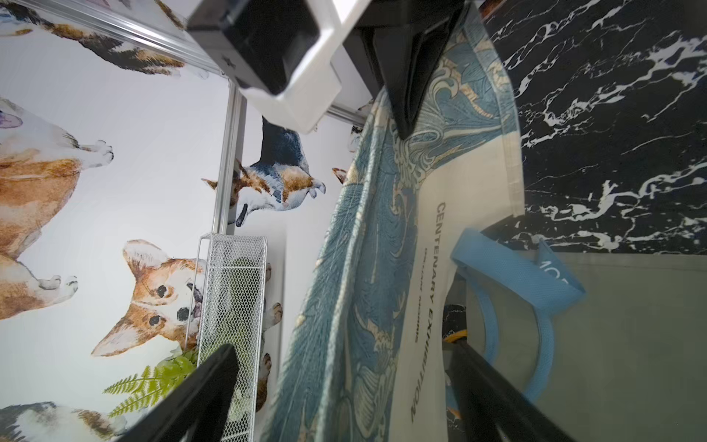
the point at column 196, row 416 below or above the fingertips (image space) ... Below.
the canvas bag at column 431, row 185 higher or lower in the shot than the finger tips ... Higher.
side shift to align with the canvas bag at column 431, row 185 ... 0.074 m right.
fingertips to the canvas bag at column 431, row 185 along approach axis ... 0.140 m.
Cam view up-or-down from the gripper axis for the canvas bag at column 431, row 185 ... Up.
